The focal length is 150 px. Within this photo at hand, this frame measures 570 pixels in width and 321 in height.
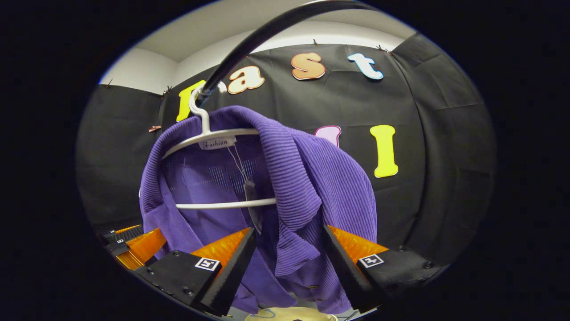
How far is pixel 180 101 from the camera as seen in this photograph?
2.369ft

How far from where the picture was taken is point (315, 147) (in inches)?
5.76

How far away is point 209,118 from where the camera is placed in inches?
6.10

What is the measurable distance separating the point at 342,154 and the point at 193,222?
22.2 cm

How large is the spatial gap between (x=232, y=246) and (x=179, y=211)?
121 mm

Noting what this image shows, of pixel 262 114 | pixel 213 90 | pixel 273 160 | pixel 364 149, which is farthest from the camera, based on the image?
pixel 262 114

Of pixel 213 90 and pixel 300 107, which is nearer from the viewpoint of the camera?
pixel 213 90

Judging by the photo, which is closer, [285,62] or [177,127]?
[177,127]

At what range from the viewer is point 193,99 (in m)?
0.148

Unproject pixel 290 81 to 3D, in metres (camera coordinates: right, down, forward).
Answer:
(0.024, -0.501, 0.641)

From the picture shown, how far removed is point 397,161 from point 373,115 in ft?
0.956

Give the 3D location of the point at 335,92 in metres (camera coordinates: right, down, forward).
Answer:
(0.254, -0.414, 0.610)

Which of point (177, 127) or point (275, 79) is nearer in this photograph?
point (177, 127)

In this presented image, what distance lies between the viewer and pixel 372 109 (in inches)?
22.88

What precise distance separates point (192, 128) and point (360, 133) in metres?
0.652

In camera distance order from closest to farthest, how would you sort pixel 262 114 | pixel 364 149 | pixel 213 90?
pixel 213 90
pixel 364 149
pixel 262 114

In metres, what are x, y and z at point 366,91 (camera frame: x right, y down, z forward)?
(0.432, -0.446, 0.582)

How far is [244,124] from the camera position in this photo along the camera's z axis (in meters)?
0.151

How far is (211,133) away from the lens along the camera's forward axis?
15.2cm

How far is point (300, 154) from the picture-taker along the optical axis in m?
0.139

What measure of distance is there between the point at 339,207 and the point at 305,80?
748 millimetres

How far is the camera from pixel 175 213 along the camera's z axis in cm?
14.0

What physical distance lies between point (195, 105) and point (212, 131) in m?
0.056
